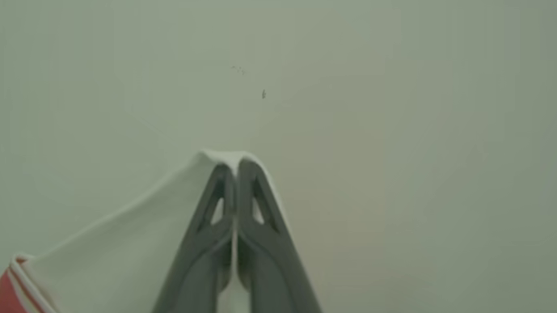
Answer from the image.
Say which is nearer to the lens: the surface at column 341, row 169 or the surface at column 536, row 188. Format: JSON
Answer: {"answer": "surface at column 341, row 169"}
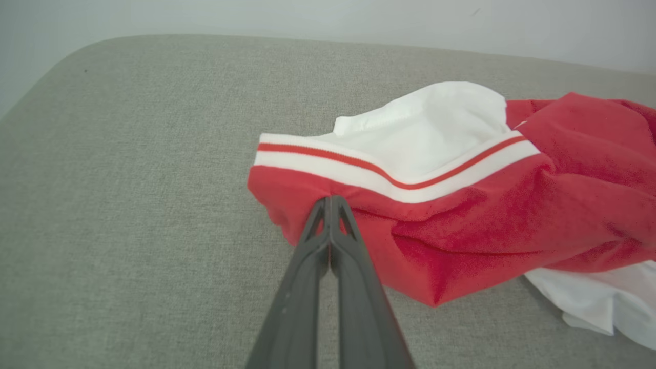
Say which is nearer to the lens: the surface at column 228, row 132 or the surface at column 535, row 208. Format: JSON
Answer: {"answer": "surface at column 535, row 208"}
